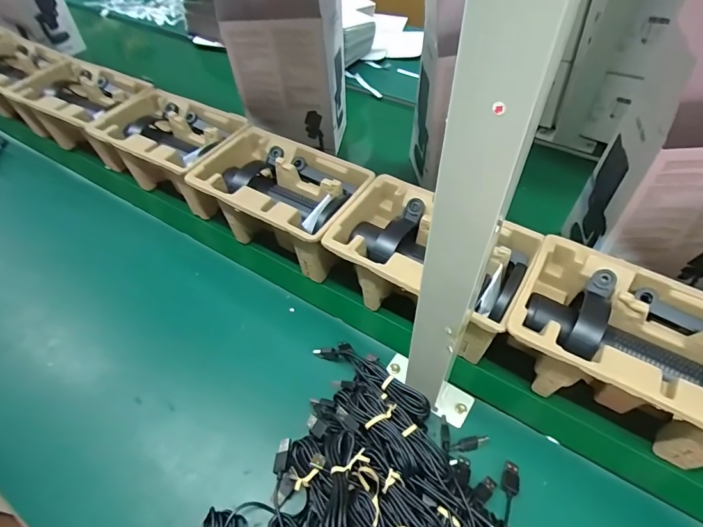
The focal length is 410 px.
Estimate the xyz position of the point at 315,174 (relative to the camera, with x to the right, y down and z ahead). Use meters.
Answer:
(-0.052, -0.125, 0.586)

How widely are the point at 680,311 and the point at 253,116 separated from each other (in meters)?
0.63

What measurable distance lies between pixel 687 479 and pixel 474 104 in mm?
485

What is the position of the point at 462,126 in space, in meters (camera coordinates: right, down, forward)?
(0.054, -0.067, 0.203)

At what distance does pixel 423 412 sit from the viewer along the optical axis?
1.375ft

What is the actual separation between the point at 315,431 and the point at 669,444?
0.34 meters

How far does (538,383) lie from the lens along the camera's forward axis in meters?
0.45

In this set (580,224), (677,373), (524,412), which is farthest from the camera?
(580,224)

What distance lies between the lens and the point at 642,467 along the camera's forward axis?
0.46 m

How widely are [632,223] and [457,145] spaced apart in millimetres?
333

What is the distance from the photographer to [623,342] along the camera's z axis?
0.41 meters

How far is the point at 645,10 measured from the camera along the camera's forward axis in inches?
22.48

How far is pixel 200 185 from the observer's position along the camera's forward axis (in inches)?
21.12

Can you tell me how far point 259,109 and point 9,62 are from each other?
0.50 meters

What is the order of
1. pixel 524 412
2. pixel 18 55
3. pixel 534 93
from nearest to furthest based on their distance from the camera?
pixel 534 93 → pixel 524 412 → pixel 18 55

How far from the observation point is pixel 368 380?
1.451 ft

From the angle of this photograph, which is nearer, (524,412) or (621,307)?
(621,307)

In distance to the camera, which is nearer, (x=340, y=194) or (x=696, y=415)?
(x=696, y=415)

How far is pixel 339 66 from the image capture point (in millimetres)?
684

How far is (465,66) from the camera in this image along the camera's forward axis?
0.18 m

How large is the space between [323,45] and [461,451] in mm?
556

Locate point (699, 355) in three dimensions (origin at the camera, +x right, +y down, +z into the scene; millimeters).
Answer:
(339, 89, 403)

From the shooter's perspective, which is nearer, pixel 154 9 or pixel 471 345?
pixel 471 345
